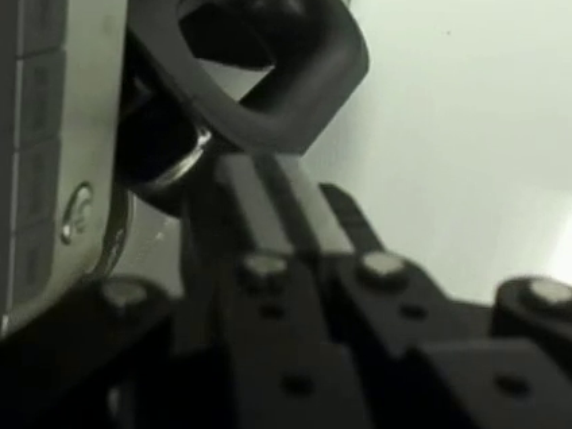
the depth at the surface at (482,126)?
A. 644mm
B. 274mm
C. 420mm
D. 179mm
C.
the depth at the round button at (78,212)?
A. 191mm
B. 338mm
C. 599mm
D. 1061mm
A.
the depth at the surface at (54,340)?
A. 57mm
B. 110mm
B.
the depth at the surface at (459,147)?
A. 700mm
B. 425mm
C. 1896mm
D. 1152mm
B.
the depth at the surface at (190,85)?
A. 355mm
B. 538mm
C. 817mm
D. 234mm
D.
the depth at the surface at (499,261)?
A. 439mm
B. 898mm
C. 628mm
A.
